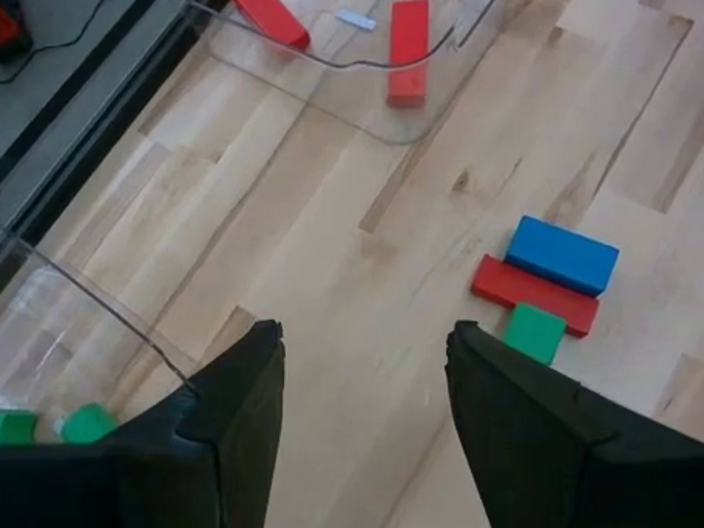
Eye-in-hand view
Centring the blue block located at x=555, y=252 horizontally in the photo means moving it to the left.
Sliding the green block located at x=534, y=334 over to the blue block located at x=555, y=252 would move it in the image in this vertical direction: up.
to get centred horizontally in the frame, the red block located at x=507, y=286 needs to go left.
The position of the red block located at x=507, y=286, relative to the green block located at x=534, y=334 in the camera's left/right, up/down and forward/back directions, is 8 mm to the left, 27 mm up and 24 mm forward.
